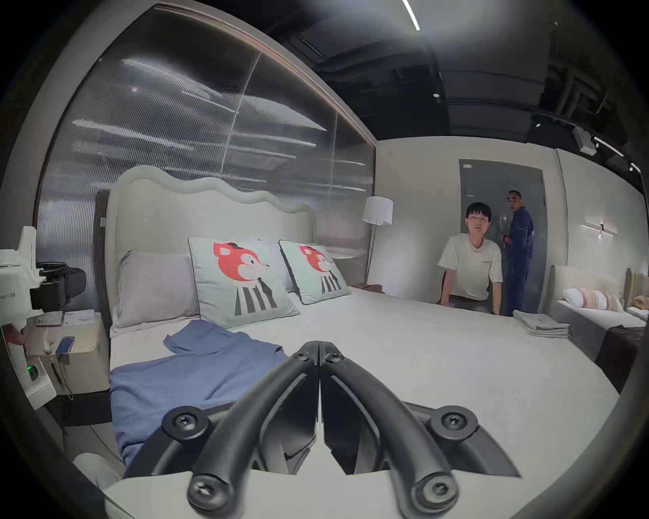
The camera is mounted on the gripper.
How far from the camera would you say point 357,350 is? Answer in a sentence.

The camera is separated from point 357,350 by 1.8ft.

How far from the camera would you say point 321,222 is? Answer in a sentence.

The camera is separated from point 321,222 by 6.2ft.

How far from the camera would you say point 345,129 is? Answer in a sentence.

The camera is separated from point 345,129 by 6.9ft.

How far from the camera would you say point 355,257 is? Answer in a sentence.

The camera is separated from point 355,257 by 8.6ft.

